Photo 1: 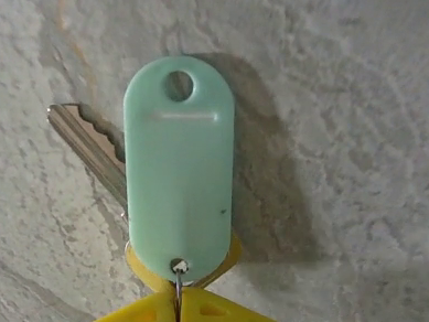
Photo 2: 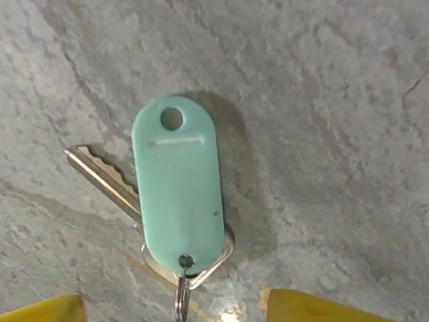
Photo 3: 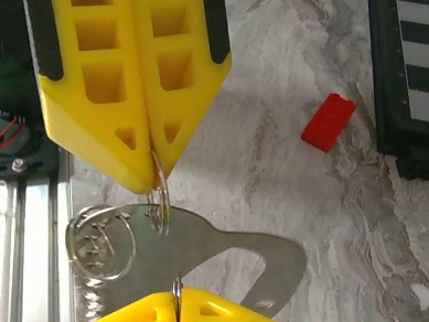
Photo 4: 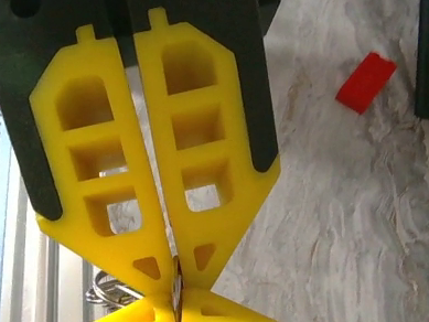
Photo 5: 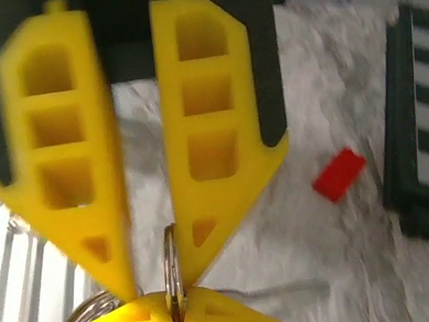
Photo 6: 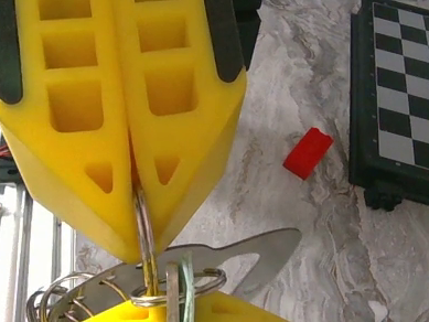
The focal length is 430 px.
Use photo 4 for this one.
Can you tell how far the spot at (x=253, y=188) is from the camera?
0.093 m
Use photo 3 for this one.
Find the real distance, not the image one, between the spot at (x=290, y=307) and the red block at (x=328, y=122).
0.194 m
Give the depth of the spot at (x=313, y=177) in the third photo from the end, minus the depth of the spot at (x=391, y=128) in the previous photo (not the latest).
-0.129 m
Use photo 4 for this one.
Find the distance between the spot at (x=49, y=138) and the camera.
0.084 m
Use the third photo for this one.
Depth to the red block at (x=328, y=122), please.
0.459 m
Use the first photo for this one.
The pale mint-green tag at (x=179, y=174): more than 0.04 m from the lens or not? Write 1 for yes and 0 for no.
1
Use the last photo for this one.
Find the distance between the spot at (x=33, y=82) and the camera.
0.079 m
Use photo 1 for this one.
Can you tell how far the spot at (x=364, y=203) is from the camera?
0.092 m
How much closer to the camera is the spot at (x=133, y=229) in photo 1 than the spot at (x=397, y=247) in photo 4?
0.302 m
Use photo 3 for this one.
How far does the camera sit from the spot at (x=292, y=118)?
0.483 m
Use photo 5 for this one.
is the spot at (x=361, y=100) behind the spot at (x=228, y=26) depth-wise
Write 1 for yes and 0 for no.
1
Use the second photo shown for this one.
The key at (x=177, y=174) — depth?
0.114 m
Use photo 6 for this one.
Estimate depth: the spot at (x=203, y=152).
0.083 m
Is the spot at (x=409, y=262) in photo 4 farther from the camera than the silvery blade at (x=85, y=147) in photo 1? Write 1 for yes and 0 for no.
1
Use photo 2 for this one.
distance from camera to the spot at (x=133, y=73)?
0.110 m
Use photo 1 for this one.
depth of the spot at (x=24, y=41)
0.087 m
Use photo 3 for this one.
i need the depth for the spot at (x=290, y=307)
0.364 m
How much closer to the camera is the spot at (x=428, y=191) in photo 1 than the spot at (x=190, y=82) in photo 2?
0.021 m
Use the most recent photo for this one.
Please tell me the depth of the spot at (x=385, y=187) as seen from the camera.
0.501 m
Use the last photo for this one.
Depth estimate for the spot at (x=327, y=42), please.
0.686 m
